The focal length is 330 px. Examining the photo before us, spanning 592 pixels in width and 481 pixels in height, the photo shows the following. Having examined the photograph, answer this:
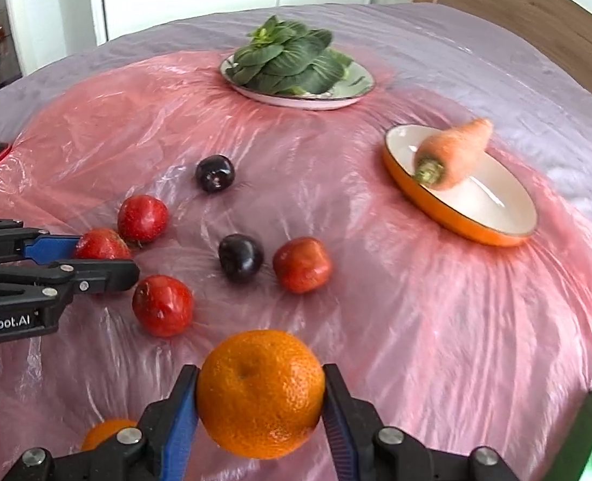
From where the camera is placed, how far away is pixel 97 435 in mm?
103

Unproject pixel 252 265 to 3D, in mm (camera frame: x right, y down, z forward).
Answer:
(-24, 14, 185)

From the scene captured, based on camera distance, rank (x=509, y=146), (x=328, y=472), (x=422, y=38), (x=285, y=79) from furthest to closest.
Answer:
(x=422, y=38) > (x=509, y=146) > (x=285, y=79) > (x=328, y=472)

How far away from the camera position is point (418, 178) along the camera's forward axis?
25.2 cm

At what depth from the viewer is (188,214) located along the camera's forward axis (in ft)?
0.720

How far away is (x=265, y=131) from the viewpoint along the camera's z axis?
0.286 metres

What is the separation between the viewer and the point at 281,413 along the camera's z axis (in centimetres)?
8.4

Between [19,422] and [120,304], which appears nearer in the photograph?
[19,422]

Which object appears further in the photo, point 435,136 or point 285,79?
point 285,79

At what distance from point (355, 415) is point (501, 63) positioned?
1.135m

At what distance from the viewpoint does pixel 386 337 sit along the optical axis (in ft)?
0.514

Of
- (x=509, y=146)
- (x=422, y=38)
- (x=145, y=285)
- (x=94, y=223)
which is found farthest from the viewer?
(x=422, y=38)

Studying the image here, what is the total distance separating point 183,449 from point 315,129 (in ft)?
0.924

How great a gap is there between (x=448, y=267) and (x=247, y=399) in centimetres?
17.6

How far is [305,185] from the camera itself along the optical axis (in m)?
0.243

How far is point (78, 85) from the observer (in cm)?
28.8

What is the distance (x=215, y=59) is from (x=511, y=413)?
479 millimetres

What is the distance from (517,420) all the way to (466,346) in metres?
0.058

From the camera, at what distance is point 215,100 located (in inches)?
12.45

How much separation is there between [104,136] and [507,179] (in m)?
0.400

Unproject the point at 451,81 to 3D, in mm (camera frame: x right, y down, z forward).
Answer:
(284, -291, 502)

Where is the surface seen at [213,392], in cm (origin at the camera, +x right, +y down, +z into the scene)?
(-2.4, 4.5, 9.0)

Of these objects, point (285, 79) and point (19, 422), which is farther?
point (285, 79)
